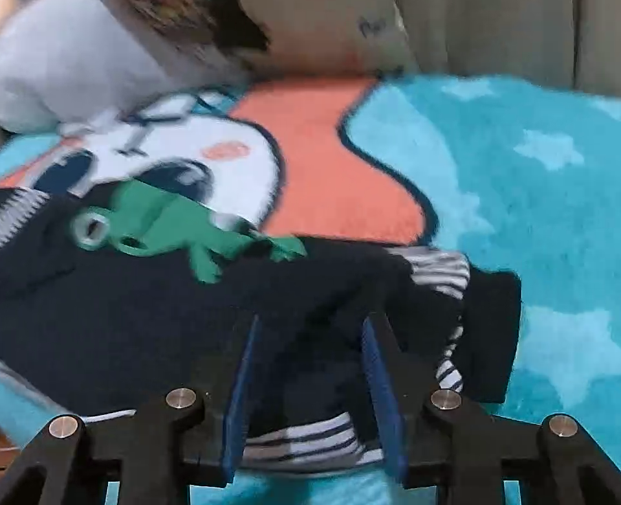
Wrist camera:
Q1. Could you estimate how far the spot at pixel 172,373 is from the camera?
A1. Around 165 mm.

Q2. Give the pixel coordinates of a striped cuff.
A2. 435,278

